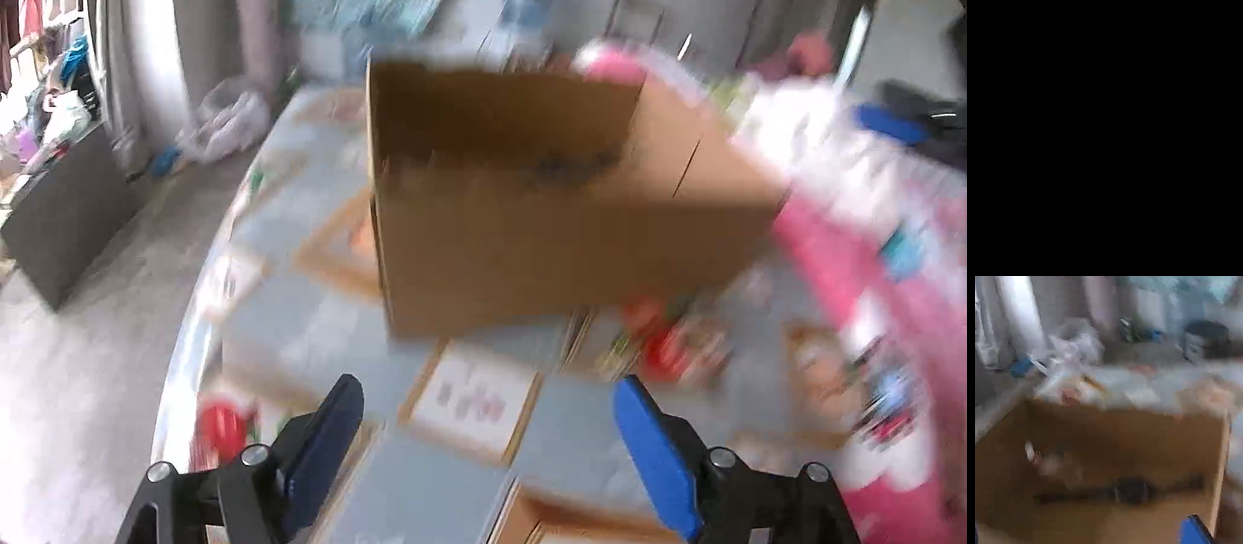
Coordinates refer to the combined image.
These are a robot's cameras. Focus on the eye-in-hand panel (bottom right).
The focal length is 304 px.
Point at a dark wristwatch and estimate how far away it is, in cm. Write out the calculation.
Location: (1121, 490)
Endpoints: (1036, 495), (1204, 488)
Apparent size = sqrt((1204 - 1036)^2 + (495 - 488)^2) = 168 px
True size: about 23.2 cm
Distance from the camera = focal length * true size / apparent size = 304 * 23.2 / 168 = 42.0 cm
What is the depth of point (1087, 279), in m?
1.79
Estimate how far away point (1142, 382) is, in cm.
62.3
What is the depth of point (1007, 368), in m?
2.00
